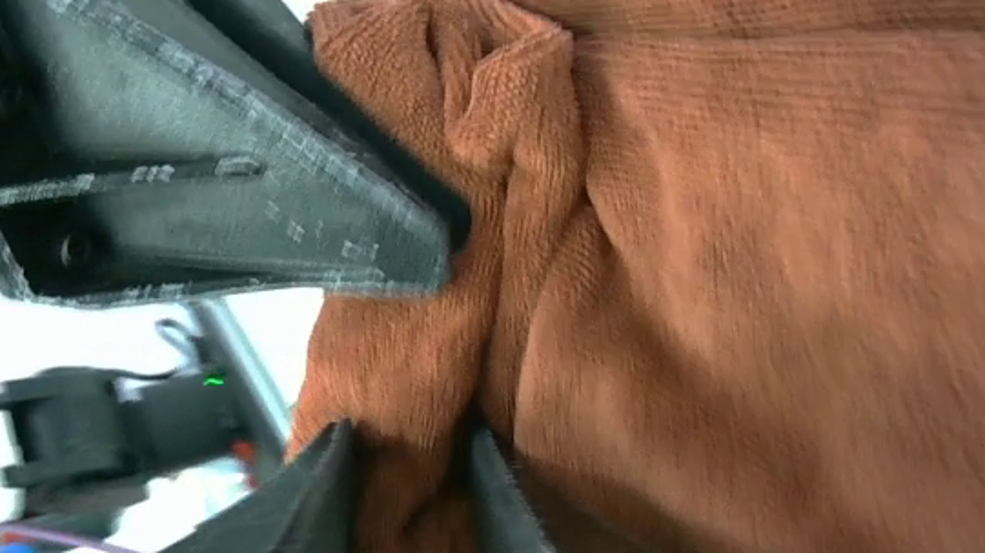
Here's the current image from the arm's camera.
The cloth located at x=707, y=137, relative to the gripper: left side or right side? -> right
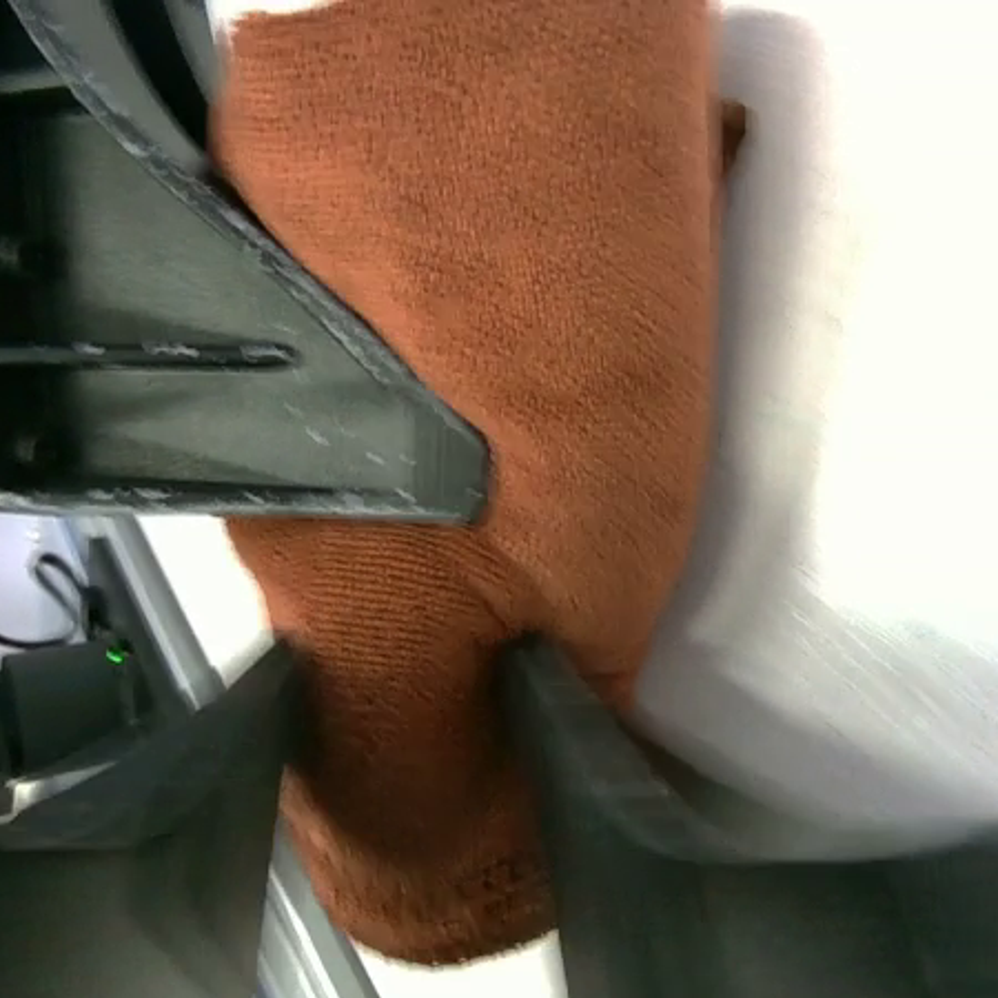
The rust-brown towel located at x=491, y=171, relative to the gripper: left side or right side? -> right
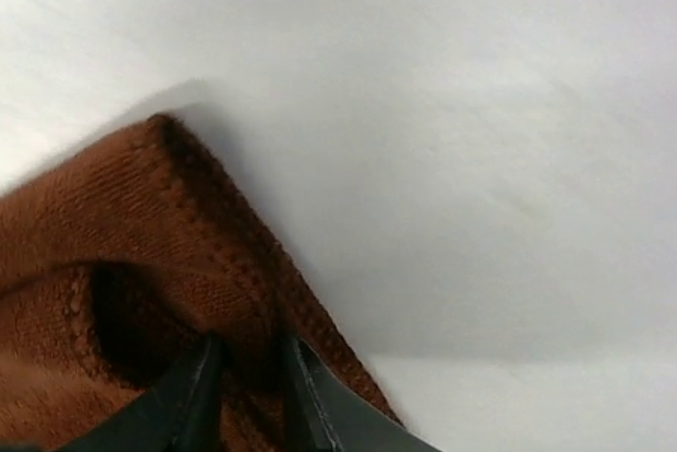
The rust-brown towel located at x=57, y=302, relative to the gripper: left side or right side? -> left
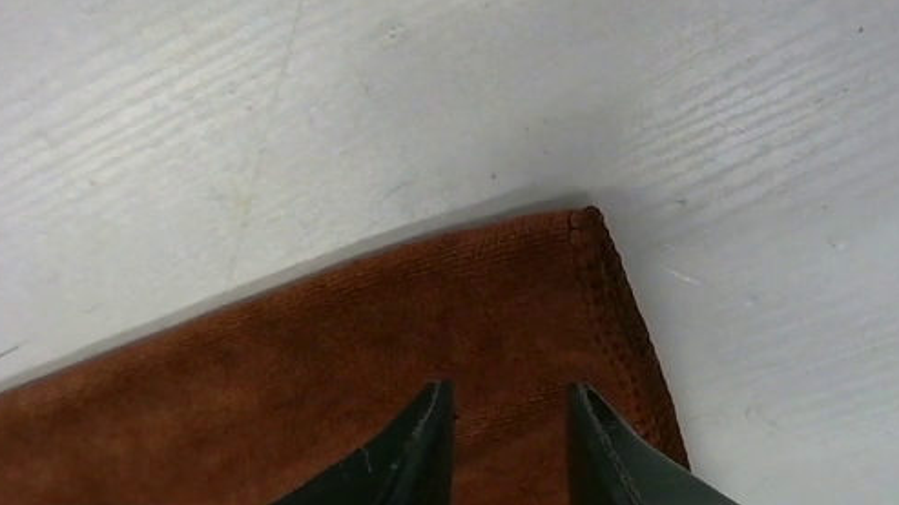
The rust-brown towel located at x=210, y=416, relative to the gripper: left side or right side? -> left
